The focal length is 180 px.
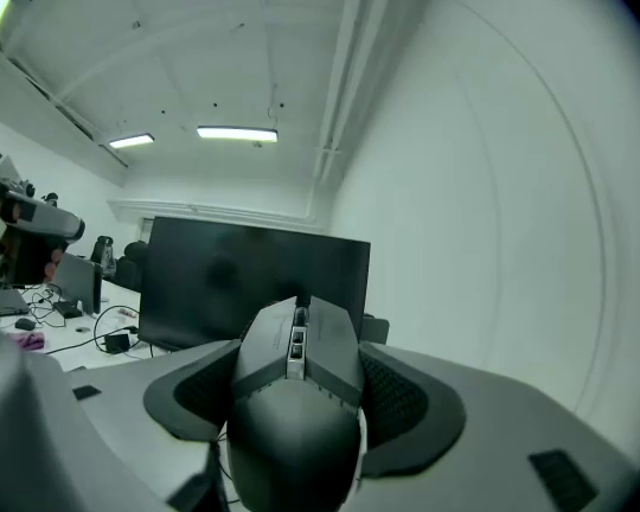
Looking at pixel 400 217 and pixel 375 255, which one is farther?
pixel 375 255

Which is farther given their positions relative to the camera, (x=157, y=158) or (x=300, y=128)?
(x=157, y=158)

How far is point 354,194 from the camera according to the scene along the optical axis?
2091mm

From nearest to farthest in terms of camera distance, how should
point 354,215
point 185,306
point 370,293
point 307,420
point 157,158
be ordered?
point 307,420 < point 185,306 < point 370,293 < point 354,215 < point 157,158

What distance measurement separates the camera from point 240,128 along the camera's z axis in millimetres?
1946

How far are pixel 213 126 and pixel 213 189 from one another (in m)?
1.422

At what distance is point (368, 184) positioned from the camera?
1671mm

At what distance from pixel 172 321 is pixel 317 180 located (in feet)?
10.411

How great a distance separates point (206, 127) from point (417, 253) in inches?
113.96

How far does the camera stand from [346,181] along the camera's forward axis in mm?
2595

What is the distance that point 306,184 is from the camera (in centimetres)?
330.7

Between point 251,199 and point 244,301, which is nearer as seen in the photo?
point 244,301

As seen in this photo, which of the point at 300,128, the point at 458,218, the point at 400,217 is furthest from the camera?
the point at 300,128

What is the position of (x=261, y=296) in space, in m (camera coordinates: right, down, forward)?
(-0.139, 0.098, 0.404)

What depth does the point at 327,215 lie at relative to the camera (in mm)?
3428

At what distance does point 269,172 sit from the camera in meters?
3.193

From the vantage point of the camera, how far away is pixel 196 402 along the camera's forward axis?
2.18 inches

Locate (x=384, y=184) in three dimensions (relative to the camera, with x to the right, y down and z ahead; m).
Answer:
(0.500, -0.547, 1.302)

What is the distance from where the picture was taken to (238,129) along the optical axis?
1.941 metres

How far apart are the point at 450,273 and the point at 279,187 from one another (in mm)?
3235

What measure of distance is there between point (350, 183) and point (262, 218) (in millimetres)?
1698

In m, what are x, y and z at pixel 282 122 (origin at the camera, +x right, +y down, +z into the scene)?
(-0.539, -2.095, 2.392)

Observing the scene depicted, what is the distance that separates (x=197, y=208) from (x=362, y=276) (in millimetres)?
3693
